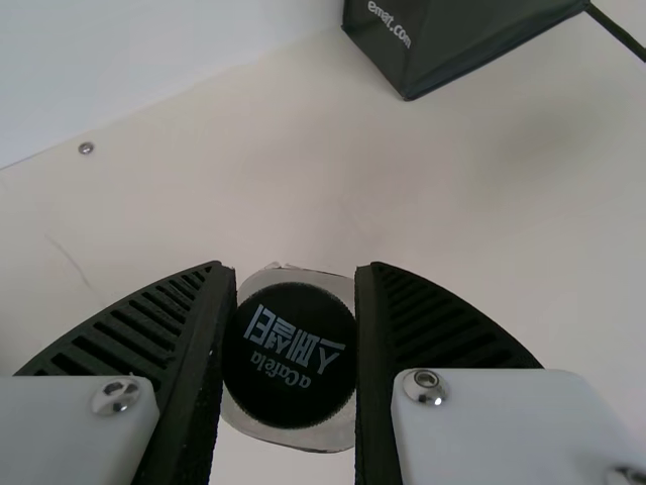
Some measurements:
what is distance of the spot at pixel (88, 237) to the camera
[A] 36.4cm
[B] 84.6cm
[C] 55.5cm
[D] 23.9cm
A
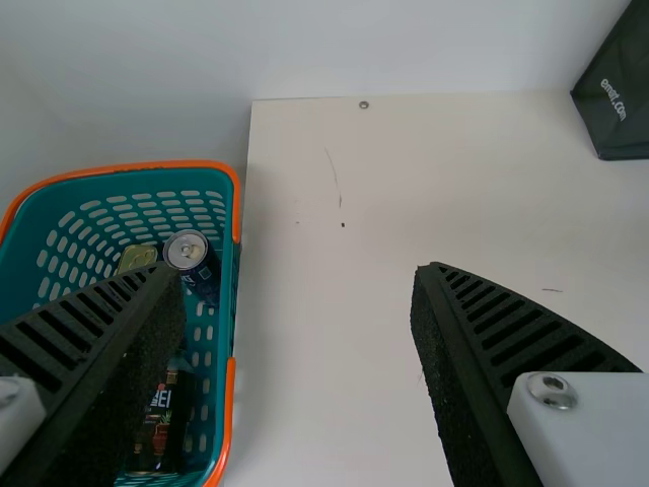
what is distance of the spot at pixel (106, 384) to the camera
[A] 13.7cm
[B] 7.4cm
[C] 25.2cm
B
